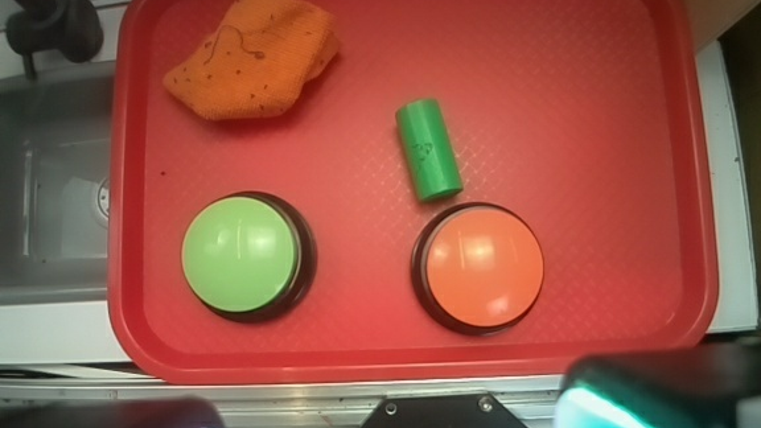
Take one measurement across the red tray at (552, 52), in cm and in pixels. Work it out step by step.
Physical size ≈ 41.3 cm
Edges: (112, 174), (705, 151)
Size in pixels = √((705 − 112)² + (174 − 151)²) = 593 px
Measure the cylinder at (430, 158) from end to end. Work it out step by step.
Physical size ≈ 6.4 cm
Edges: (414, 102), (442, 197)
Size in pixels = √((442 − 414)² + (197 − 102)²) = 99 px
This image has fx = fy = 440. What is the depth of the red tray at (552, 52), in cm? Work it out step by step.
Depth = focal length × physical size / size in pixels = 440 × 41.3 / 593 = 30.6 cm
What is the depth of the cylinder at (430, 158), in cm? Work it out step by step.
Depth = focal length × physical size / size in pixels = 440 × 6.4 / 99 = 28.4 cm
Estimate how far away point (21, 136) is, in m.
0.307
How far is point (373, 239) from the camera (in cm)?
30.0
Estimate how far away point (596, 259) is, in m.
0.303
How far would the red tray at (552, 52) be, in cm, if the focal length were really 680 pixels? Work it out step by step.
Depth = focal length × physical size / size in pixels = 680 × 41.3 / 593 = 47.4 cm
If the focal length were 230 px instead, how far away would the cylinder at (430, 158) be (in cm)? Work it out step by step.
Depth = focal length × physical size / size in pixels = 230 × 6.4 / 99 = 14.9 cm
